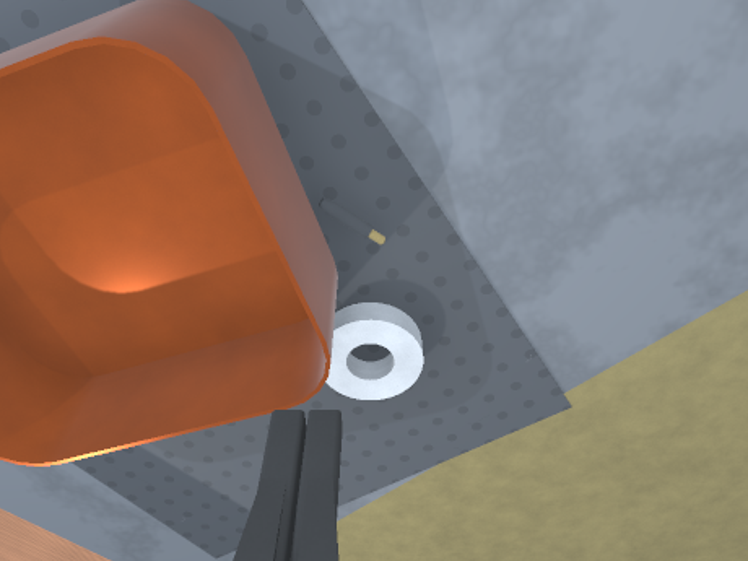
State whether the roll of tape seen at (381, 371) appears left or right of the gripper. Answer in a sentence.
I'm going with right.
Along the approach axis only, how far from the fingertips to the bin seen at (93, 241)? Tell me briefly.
Estimated 22.4 centimeters.
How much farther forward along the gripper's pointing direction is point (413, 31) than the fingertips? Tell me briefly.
About 23.2 centimeters, forward only.
